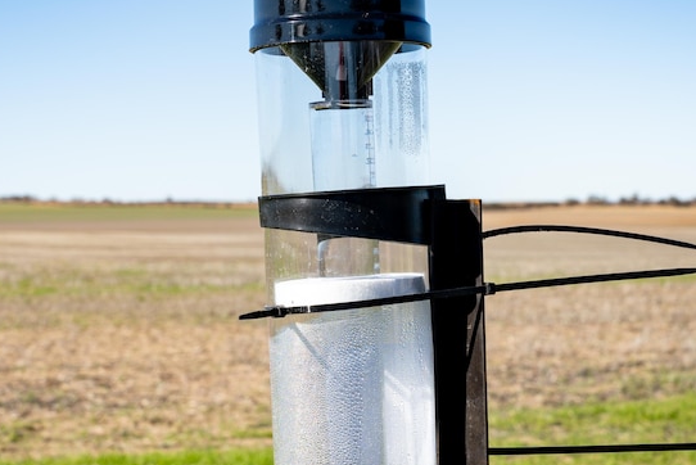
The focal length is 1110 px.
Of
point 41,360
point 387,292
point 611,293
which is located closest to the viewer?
point 387,292

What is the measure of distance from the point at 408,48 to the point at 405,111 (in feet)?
0.39

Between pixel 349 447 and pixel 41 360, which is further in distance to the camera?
pixel 41 360

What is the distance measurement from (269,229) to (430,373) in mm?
411

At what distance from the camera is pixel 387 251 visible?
2065mm

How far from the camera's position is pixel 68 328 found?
764 inches

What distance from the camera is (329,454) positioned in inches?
78.8

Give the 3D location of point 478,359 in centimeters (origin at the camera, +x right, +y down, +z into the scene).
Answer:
(23, 23, 200)

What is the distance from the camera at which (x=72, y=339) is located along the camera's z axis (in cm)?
1769

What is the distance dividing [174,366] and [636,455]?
7.23 m

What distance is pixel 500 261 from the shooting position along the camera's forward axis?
40432 millimetres

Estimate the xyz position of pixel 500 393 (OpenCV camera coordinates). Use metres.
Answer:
(1.69, 1.80, 12.40)

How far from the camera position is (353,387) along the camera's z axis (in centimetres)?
198

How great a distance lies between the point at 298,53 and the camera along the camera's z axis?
2014mm

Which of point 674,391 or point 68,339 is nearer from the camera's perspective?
point 674,391

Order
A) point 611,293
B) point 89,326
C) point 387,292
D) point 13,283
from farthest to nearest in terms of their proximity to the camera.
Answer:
point 13,283 → point 611,293 → point 89,326 → point 387,292

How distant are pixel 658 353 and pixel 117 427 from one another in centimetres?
793

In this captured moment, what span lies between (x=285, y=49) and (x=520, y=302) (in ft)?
70.1

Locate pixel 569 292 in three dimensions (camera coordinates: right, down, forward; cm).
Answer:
(504, 136, 2548)

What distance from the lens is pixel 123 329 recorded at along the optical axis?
19206mm

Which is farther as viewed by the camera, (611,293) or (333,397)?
(611,293)

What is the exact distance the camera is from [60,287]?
95.2 feet

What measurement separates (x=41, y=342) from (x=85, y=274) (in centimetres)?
1732
